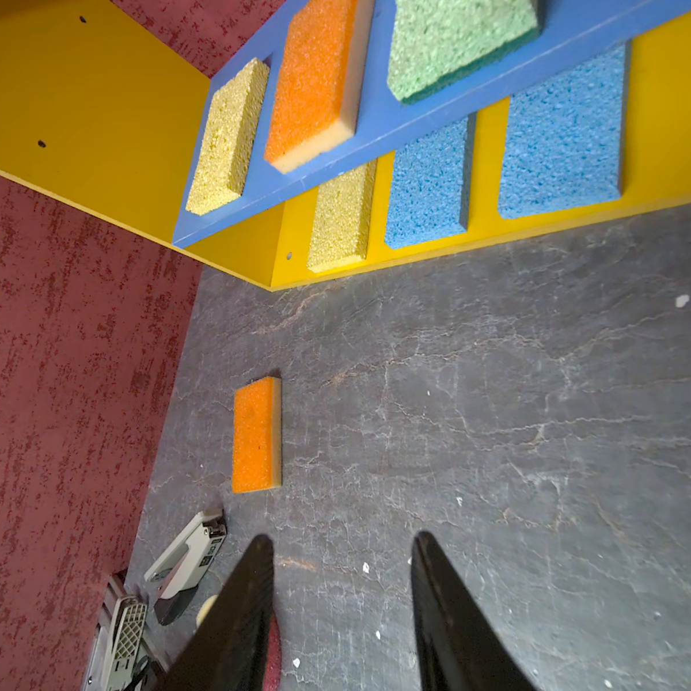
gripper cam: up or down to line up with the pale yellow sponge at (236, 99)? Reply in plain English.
Judging by the wrist camera, the tool tip reaches alignment with the pale yellow sponge at (236, 99) by moving up.
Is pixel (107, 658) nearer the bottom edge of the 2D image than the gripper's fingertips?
Yes.
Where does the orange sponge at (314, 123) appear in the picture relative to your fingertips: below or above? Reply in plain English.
In the picture, the orange sponge at (314, 123) is above the fingertips.
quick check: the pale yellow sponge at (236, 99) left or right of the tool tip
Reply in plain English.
Relative to the gripper, the pale yellow sponge at (236, 99) is on the left.
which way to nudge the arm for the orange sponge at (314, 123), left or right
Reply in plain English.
Horizontally, the orange sponge at (314, 123) is offset from the gripper to the left.
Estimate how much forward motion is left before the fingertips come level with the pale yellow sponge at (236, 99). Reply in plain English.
Projected onto the approach axis, the distance from the fingertips to the pale yellow sponge at (236, 99) comes to 0.336 m.
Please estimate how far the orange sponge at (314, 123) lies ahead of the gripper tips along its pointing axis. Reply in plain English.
The approach-axis offset between the TCP and the orange sponge at (314, 123) is 0.203 m.
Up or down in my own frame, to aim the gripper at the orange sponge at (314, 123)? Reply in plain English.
To aim directly at the orange sponge at (314, 123), the end effector must shift, in its own frame, up.
